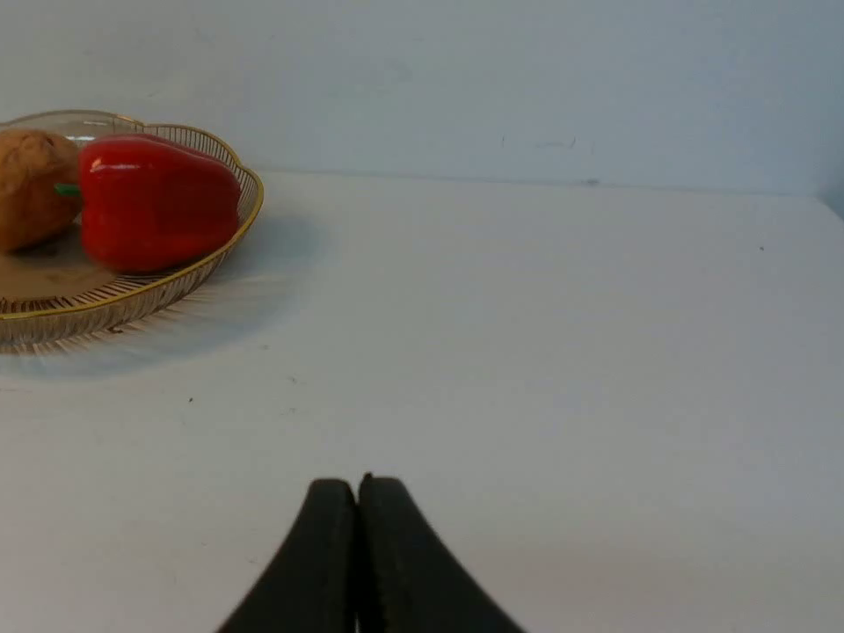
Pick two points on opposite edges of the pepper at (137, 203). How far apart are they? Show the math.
Real size ≈ 8.2 cm
Edge pixels: (83, 203), (237, 203)
Apparent size = 237 - 83 = 154 px
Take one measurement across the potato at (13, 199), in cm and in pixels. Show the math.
Real size ≈ 6.5 cm
Edge pixels: (9, 129), (17, 249)
Apparent size = √((17 - 9)² + (249 - 129)²) = 120 px
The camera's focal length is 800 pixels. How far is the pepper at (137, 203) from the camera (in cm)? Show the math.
Depth = focal length · real size / apparent size = 800 · 8.2 / 154 = 42.6 cm
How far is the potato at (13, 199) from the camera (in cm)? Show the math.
Depth = focal length · real size / apparent size = 800 · 6.5 / 120 = 43.3 cm
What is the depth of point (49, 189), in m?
0.44
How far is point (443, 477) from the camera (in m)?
0.33
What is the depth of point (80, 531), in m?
0.29
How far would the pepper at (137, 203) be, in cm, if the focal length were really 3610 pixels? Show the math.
Depth = focal length · real size / apparent size = 3610 · 8.2 / 154 = 192.2 cm
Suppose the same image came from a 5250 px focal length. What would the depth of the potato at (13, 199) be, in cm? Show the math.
Depth = focal length · real size / apparent size = 5250 · 6.5 / 120 = 284.4 cm
